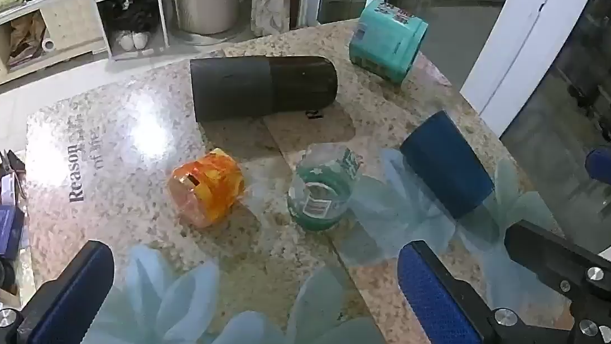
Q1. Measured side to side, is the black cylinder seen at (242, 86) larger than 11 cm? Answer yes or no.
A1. No.

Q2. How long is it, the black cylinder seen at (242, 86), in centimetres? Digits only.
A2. 17.5

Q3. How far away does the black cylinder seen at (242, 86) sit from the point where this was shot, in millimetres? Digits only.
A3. 385

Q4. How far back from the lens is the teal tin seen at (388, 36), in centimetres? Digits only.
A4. 43.4

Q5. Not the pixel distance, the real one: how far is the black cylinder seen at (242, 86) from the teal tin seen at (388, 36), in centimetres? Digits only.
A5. 21.9

